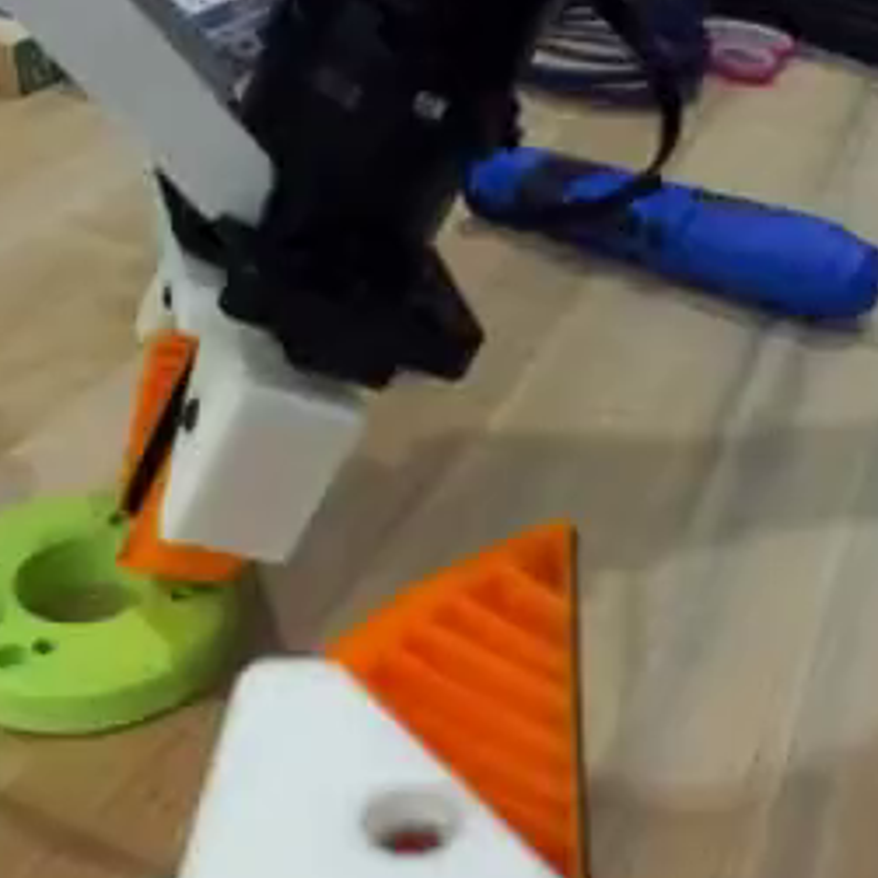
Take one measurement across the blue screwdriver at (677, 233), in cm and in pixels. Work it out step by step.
Actual size: about 4.5 cm
Opposite edges: (665, 282), (689, 187)
Size in pixels = sqrt((689 - 665)^2 + (282 - 187)^2) = 98 px
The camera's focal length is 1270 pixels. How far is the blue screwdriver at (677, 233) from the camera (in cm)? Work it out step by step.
Distance from the camera = focal length * actual size / size in pixels = 1270 * 4.5 / 98 = 58.3 cm
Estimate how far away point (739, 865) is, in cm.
34.7
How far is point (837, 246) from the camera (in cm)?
57.4
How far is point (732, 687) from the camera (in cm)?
40.1
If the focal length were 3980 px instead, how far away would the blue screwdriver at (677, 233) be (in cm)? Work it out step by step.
Distance from the camera = focal length * actual size / size in pixels = 3980 * 4.5 / 98 = 182.8 cm
